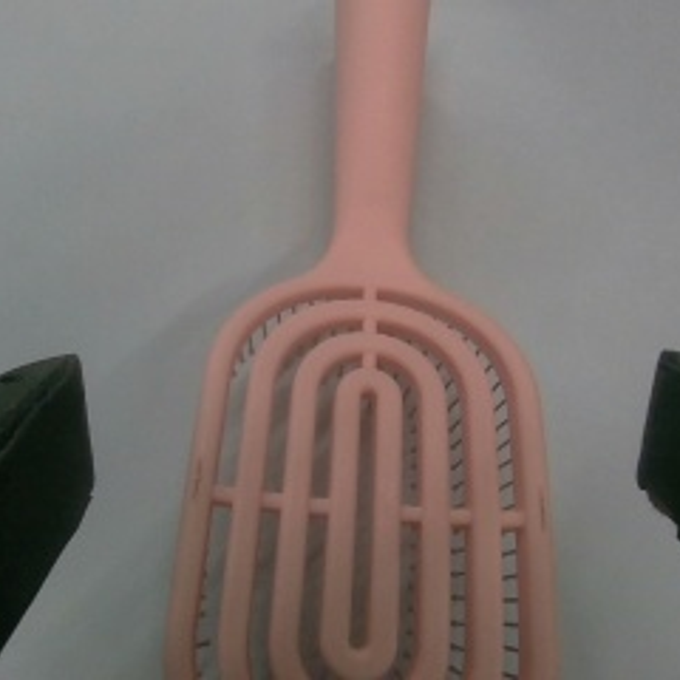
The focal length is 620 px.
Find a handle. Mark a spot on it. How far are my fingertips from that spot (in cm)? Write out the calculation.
Where the fingertips would meet: pixel (356, 381), depth ≈ 11.4 cm
Handle: pixel (383, 92), depth ≈ 17.3 cm
Forward = object depth − fingertip depth = 17.3 − 11.4 = 5.9 cm
Right of the fingertips ≈ 1.3 cm
Down from the fingertips ≈ -7.7 cm
Total distance = √(forward² + right² + down²) = √(5.9² + 1.3² + (-7.7)²) = 9.8 cm
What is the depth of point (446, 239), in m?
0.193
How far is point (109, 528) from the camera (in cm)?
15.4
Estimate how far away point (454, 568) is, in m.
0.122
